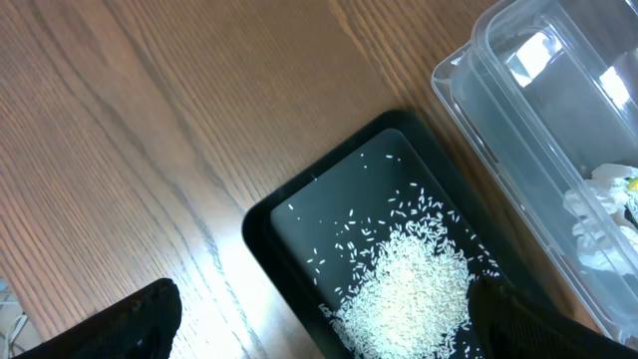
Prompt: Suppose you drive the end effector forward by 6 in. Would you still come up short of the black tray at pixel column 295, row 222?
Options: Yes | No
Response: Yes

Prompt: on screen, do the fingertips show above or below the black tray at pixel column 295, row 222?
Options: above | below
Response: below

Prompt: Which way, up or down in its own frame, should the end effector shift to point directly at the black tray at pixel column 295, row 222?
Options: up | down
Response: down

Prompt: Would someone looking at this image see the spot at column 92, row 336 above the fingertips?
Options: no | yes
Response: no

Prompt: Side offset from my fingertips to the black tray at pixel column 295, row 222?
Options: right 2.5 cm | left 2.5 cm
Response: left 2.5 cm

